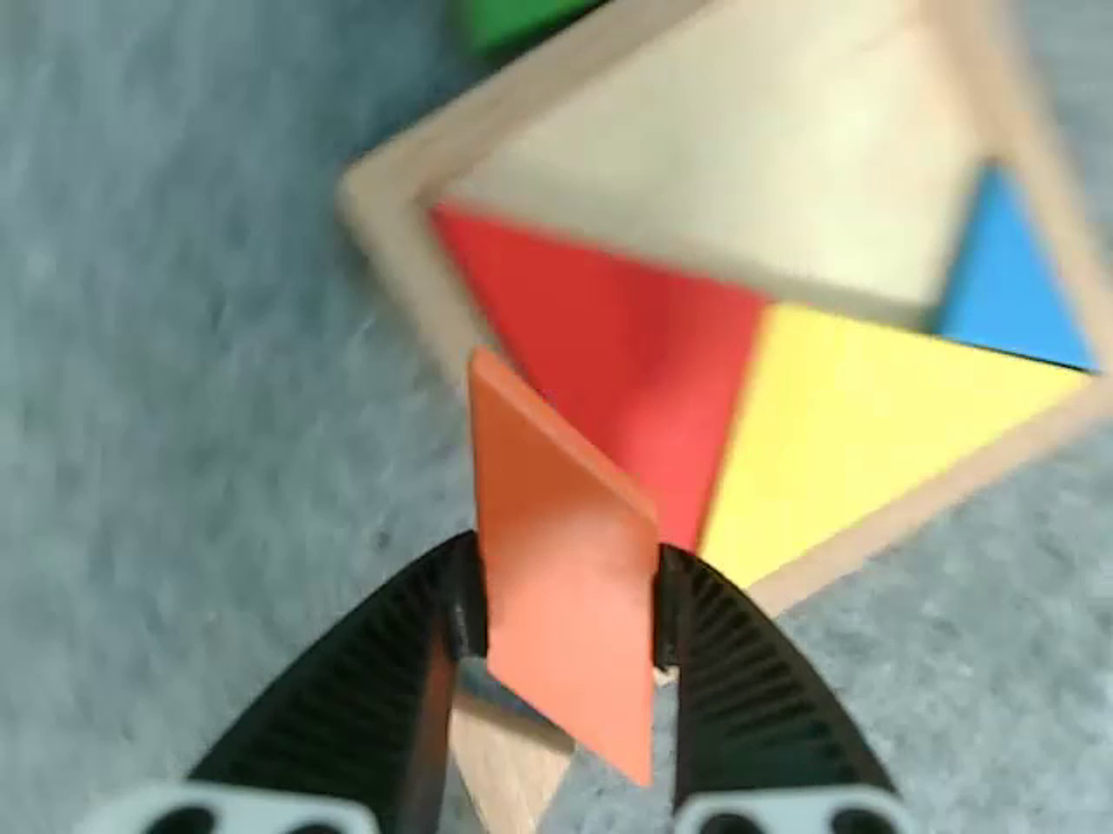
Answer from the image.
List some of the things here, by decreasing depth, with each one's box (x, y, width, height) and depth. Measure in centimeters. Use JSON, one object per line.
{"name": "light wooden block", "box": [449, 693, 125, 139], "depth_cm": 16.9}
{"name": "yellow triangle block", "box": [703, 304, 386, 283], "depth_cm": 15.8}
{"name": "wooden puzzle tray", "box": [339, 0, 774, 832], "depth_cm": 15.8}
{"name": "blue triangle block", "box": [936, 165, 161, 205], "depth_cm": 15.7}
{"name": "red triangle block", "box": [433, 205, 332, 346], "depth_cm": 15.4}
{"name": "light wooden block", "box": [339, 0, 774, 834], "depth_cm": 14.5}

